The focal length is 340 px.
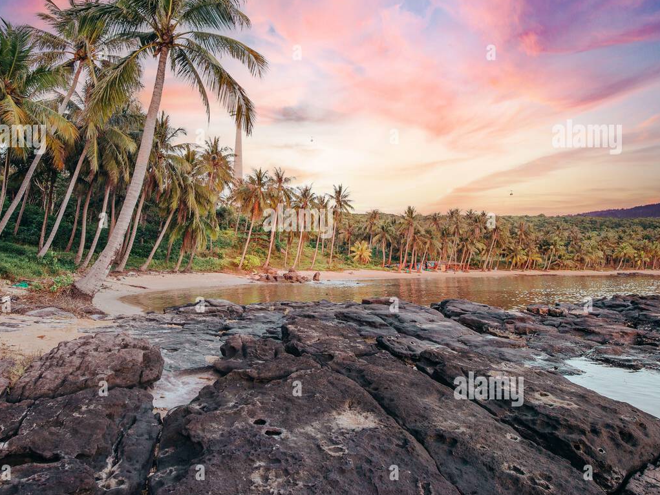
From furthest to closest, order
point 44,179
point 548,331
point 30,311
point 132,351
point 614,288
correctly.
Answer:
1. point 614,288
2. point 44,179
3. point 548,331
4. point 30,311
5. point 132,351

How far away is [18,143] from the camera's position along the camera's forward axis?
16.6 metres

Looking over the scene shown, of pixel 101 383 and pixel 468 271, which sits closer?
pixel 101 383

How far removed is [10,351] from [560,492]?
27.6ft

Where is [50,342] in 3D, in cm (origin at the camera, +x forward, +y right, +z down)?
(679, -603, 205)

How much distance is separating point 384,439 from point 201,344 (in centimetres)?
597

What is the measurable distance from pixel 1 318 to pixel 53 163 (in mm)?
17015

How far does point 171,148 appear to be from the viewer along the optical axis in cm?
2826

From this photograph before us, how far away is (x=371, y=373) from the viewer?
5.79 meters

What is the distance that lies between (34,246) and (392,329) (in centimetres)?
3002

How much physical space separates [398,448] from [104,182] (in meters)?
31.6

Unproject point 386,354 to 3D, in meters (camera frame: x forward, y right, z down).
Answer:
(7.63, 1.21, 2.36)

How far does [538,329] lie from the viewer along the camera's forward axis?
1323 centimetres

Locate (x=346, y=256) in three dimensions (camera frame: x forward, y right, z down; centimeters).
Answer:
(7069, 309, 200)

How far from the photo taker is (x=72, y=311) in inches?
398

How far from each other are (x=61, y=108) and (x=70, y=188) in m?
5.49

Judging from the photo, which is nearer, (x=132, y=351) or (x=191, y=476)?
(x=191, y=476)

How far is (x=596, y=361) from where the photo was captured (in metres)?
10.0

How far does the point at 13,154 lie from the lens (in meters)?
21.3

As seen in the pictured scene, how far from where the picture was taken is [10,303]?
9420 mm

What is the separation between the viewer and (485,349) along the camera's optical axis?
9972mm

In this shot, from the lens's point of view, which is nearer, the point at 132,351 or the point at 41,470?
the point at 41,470

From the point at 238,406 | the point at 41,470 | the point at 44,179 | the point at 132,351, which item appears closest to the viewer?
the point at 41,470
